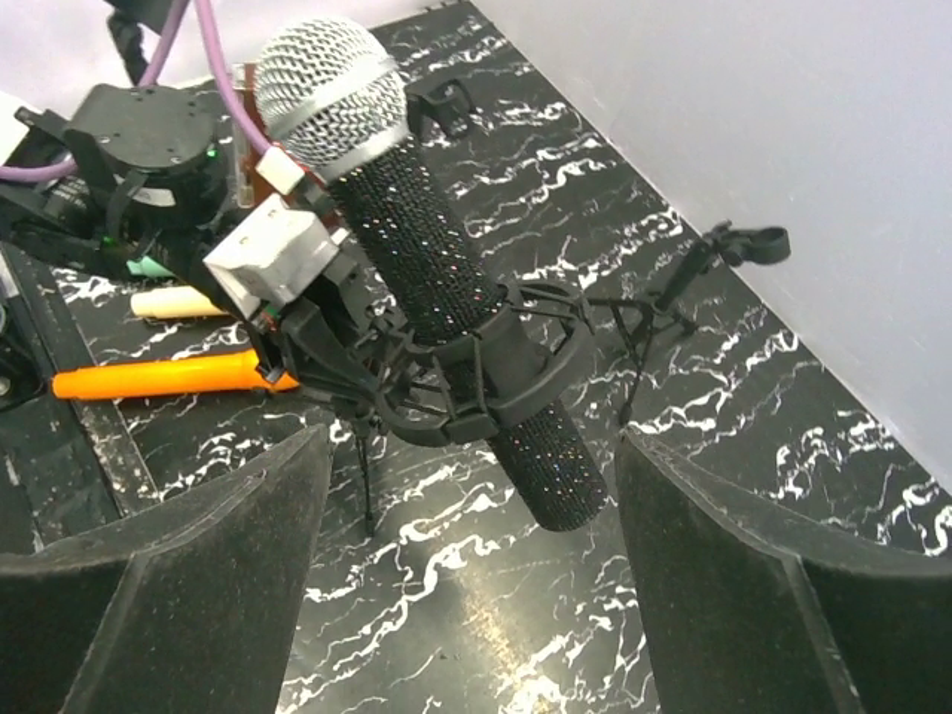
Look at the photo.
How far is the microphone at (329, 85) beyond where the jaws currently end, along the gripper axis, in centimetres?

12.3

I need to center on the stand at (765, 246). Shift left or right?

right

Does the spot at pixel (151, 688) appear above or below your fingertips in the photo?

below

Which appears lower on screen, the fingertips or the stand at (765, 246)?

the fingertips

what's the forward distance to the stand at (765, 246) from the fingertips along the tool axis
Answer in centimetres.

28.6

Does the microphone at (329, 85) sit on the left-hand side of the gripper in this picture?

yep

